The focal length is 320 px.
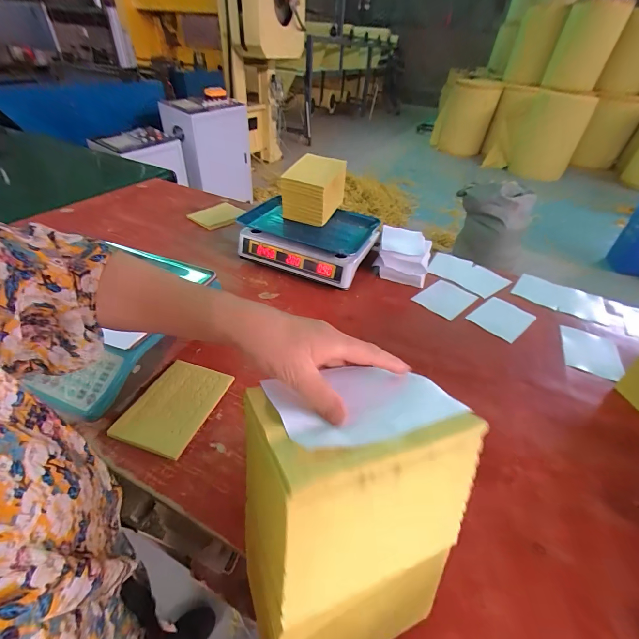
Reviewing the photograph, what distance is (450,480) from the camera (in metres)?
0.25

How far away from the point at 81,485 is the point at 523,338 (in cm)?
78.9

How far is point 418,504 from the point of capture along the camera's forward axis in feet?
0.78

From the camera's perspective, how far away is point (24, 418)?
23.4 centimetres

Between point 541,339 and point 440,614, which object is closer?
point 440,614

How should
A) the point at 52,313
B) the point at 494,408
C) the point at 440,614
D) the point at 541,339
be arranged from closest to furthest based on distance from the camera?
the point at 52,313, the point at 440,614, the point at 494,408, the point at 541,339

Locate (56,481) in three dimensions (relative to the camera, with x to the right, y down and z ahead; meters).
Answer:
(-0.182, 0.112, 0.222)

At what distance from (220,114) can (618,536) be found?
2660 millimetres

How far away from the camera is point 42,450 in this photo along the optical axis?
22.1 cm

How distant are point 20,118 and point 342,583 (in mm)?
2538

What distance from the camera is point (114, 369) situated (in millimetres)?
481

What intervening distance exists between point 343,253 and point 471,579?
598 mm

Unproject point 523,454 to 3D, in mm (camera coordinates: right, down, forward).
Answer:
(306, 202, 482)

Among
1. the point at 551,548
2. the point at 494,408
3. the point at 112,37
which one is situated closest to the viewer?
the point at 551,548

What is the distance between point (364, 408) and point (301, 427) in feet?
0.19

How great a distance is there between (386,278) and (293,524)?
724mm

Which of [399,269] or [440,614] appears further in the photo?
[399,269]

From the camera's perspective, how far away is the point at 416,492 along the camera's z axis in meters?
0.23

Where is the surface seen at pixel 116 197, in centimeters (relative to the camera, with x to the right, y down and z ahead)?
(-75.0, -45.3, 118.9)

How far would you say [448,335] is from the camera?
0.69 m

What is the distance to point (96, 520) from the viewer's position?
25.9 centimetres

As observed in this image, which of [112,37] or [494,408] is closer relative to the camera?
[494,408]

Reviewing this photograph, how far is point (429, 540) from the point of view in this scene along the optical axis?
0.26 meters
